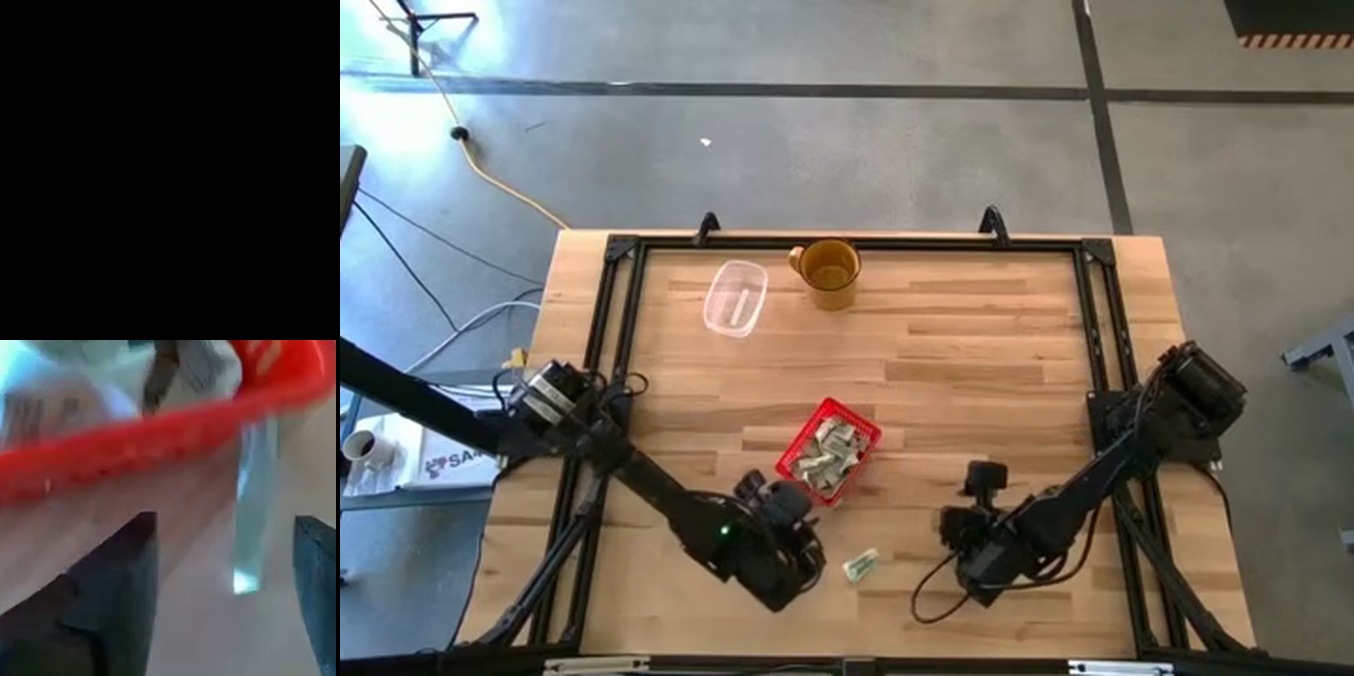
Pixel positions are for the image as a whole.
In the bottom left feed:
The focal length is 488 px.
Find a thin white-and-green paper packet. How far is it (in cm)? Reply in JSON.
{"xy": [254, 505], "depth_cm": 14.1}
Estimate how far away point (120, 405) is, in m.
0.092
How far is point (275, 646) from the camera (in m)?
0.128
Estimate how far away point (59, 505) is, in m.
0.137
